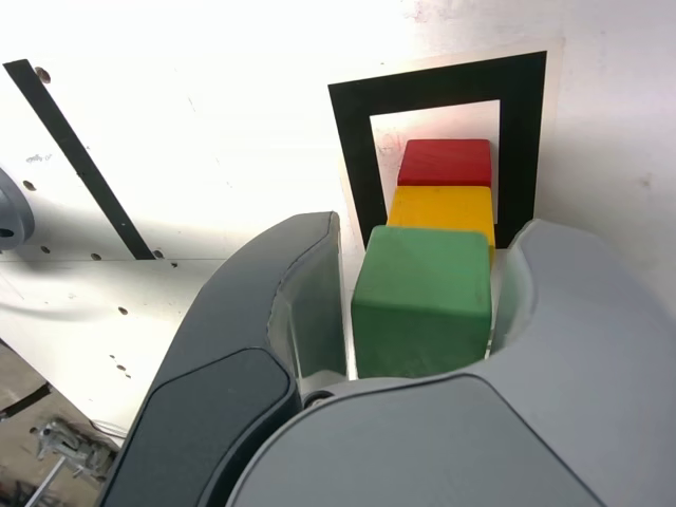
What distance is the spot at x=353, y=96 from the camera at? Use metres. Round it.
0.20 metres
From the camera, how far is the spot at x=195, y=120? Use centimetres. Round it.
23 centimetres
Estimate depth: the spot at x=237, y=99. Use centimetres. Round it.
22 centimetres
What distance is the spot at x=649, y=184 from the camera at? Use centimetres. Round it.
20 centimetres
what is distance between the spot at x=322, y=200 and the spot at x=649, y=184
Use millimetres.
166 millimetres
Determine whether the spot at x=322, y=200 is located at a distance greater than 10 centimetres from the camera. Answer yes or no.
yes
